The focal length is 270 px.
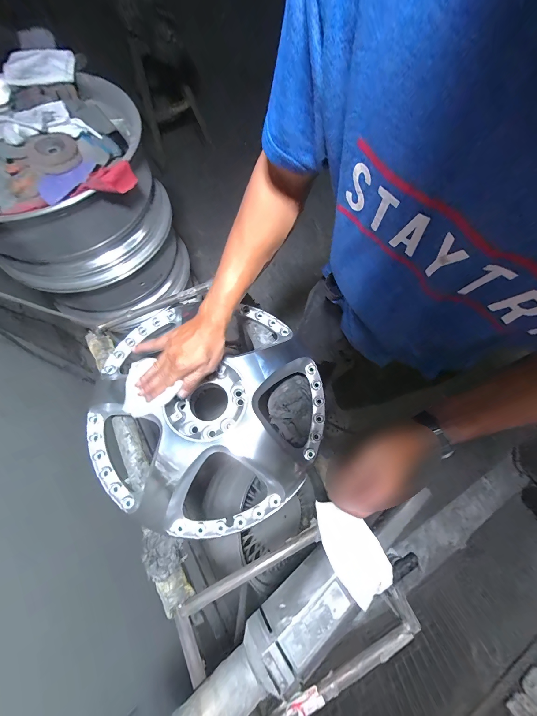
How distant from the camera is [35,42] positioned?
0.589 metres

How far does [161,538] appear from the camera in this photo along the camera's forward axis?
43.1 centimetres

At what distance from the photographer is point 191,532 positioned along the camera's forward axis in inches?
16.38

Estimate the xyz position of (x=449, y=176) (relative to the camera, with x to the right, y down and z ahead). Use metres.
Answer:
(0.123, -0.123, 0.180)

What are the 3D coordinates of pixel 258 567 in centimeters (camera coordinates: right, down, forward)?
(-1.6, 33.2, 42.1)

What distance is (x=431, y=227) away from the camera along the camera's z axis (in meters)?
0.219

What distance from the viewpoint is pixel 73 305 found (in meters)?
0.784

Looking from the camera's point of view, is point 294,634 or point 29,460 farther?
point 29,460

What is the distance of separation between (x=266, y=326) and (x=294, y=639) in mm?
480

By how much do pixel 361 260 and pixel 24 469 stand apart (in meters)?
0.827

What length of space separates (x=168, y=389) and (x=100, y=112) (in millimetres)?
673

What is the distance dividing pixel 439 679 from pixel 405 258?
144.7cm

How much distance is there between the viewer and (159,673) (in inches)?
20.31

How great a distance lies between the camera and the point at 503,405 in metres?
0.326

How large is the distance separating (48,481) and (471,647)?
150.7cm

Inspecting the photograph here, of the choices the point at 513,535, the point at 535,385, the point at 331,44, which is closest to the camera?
the point at 331,44

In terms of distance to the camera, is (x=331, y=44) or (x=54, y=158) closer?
(x=331, y=44)

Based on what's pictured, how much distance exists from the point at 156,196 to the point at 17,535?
87.1 cm

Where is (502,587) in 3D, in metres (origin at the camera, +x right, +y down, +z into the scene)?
(0.907, 0.888, 1.029)

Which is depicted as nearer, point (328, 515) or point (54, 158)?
point (328, 515)

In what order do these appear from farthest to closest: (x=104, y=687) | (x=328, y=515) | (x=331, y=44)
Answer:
(x=104, y=687) → (x=328, y=515) → (x=331, y=44)

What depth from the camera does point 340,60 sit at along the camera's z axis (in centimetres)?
18.6

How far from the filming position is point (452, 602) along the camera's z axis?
1.059 m
